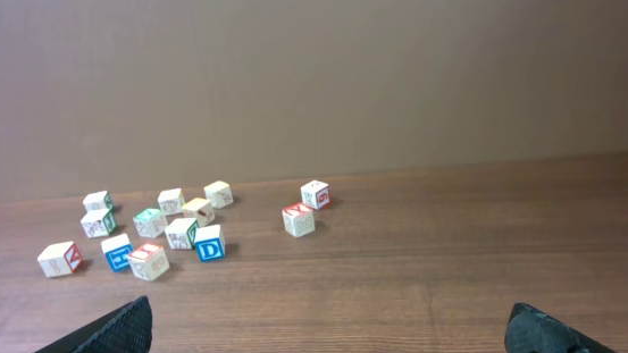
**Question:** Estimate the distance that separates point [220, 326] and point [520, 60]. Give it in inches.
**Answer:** 21.2 in

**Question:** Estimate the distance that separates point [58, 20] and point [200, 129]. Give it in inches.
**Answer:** 10.0 in

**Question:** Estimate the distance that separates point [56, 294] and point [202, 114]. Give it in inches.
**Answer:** 12.7 in

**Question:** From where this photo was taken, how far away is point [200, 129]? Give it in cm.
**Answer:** 62.5 cm

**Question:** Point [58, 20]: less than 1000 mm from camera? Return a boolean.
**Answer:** true

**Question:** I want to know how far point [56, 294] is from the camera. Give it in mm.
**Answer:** 426 mm

